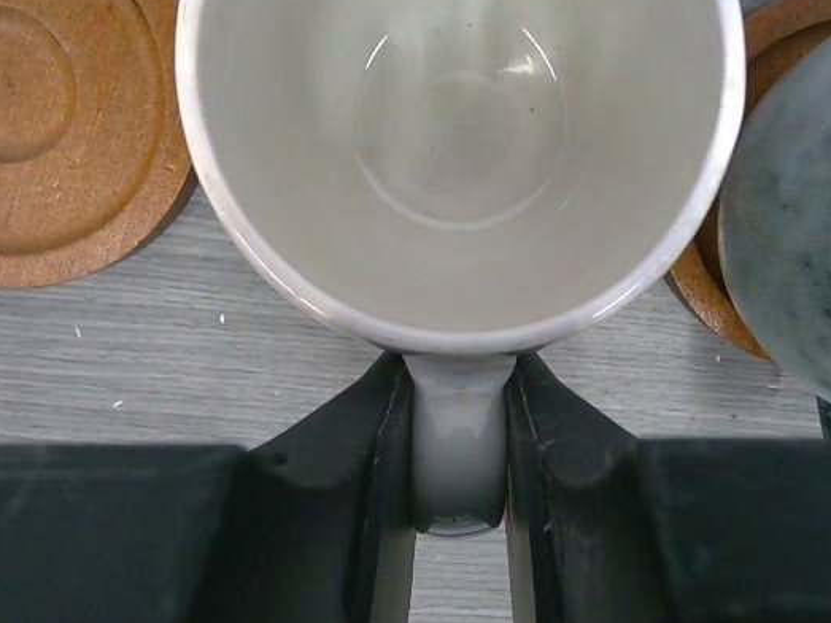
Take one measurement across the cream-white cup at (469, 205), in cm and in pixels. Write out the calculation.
Physical size ≈ 7.2 cm
Edge pixels: (213, 205), (707, 205)
Size in pixels = 707 − 213 = 494 px
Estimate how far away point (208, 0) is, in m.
0.091
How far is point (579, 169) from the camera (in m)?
0.143
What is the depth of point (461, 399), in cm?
10.1
